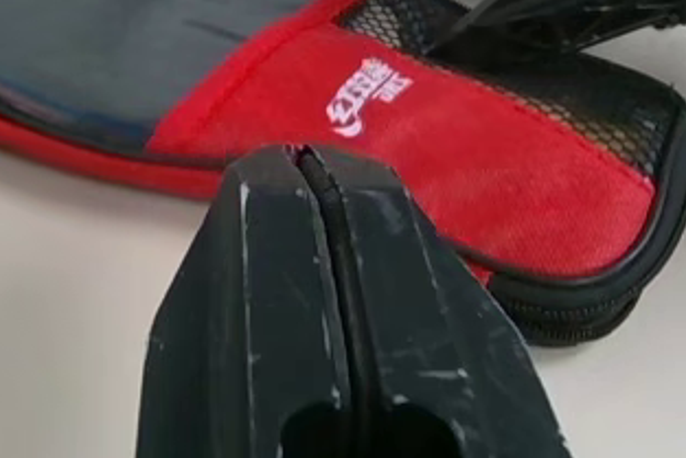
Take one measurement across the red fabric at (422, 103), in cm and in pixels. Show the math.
Physical size ≈ 11.5 cm
Opposite edges: (244, 48), (637, 171)
Size in the image = √((637 - 244)² + (171 - 48)²) = 412 px
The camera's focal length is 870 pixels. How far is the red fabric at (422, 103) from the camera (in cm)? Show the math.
Distance = focal length × physical size / size in the image = 870 × 11.5 / 412 = 24.3 cm
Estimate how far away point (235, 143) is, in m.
0.228
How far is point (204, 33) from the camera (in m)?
0.262
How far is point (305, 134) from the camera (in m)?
0.238
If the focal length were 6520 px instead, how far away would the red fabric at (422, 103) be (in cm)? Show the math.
Distance = focal length × physical size / size in the image = 6520 × 11.5 / 412 = 182.0 cm
